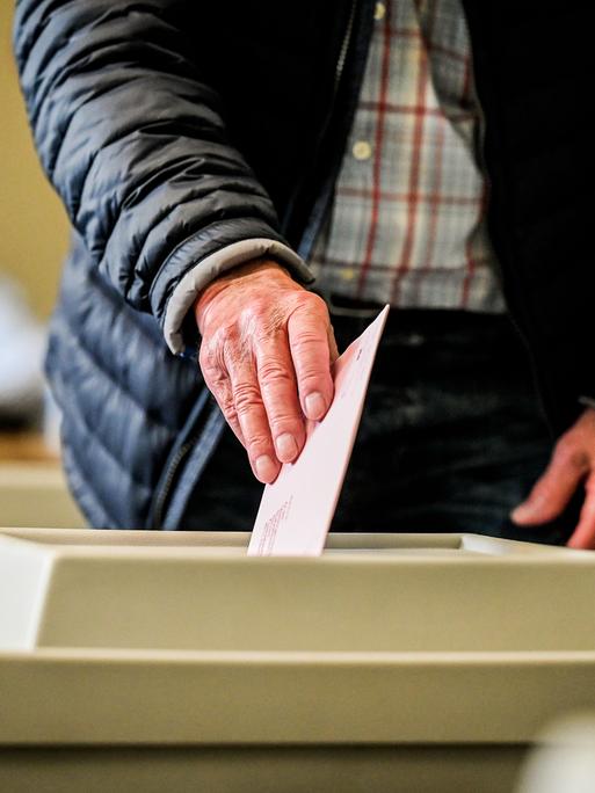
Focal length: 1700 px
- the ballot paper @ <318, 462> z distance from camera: 4.5 feet.
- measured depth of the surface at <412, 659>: 4.1 feet.
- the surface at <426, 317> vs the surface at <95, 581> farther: The surface at <426, 317>.
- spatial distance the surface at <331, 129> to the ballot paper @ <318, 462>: 2.0 feet.
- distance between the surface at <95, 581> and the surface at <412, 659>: 0.8 feet.
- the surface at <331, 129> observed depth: 6.1 feet.
